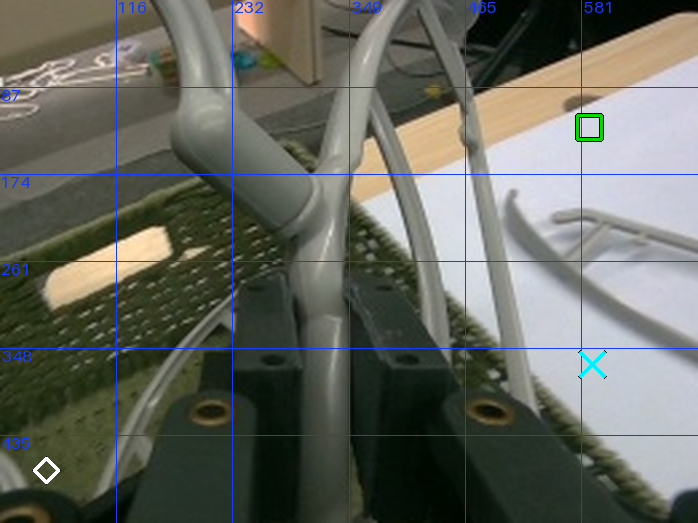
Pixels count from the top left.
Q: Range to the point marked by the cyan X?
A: 381 mm
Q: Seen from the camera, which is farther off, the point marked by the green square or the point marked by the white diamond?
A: The point marked by the green square
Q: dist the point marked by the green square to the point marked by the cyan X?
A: 263 mm
